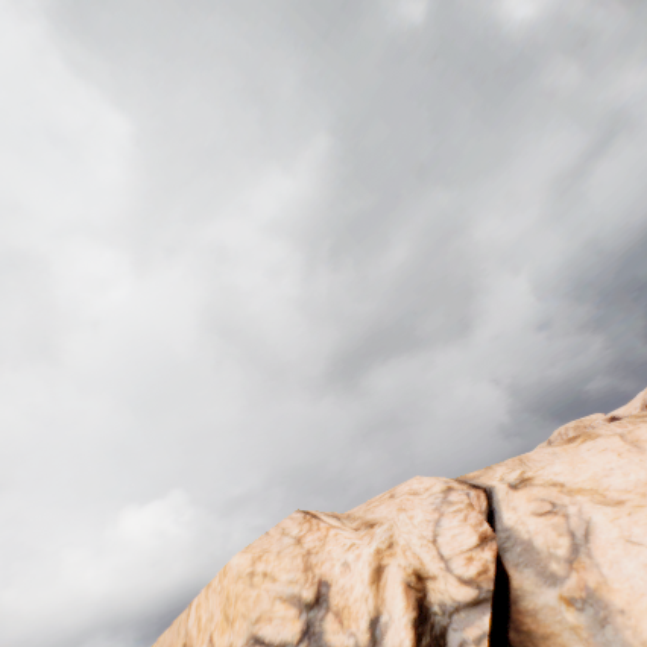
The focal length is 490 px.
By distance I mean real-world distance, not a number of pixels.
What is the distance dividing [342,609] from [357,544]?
108 cm

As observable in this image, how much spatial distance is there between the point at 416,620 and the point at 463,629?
0.65 metres

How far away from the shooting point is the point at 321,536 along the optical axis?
25.8 ft

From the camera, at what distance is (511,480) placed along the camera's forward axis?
10292 mm

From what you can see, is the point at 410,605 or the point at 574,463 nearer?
the point at 410,605

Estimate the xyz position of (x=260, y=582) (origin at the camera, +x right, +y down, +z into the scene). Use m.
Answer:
(-0.97, 4.11, 7.27)

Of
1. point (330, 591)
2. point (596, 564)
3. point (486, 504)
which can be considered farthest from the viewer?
point (486, 504)

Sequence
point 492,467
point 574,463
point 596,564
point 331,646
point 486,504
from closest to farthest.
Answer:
point 331,646 < point 596,564 < point 486,504 < point 574,463 < point 492,467

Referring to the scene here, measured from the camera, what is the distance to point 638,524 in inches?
323

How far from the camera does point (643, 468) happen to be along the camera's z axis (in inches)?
381

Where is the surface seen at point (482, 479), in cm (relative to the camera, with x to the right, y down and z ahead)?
(375, 373, 1076)

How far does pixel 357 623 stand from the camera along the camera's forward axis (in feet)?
20.7

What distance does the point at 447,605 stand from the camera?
6.38 m

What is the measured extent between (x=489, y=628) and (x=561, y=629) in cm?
162

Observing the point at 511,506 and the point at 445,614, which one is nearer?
the point at 445,614

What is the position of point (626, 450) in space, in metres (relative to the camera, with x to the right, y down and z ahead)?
(7.14, 3.04, 10.59)

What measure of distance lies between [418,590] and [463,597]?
74 centimetres

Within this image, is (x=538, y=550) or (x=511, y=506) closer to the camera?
(x=538, y=550)

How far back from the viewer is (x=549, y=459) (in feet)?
36.0

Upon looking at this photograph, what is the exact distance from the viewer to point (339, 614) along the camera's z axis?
21.2 ft

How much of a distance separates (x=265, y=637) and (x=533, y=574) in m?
4.77

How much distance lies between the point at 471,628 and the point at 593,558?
3289mm

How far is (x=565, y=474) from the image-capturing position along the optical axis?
10048mm
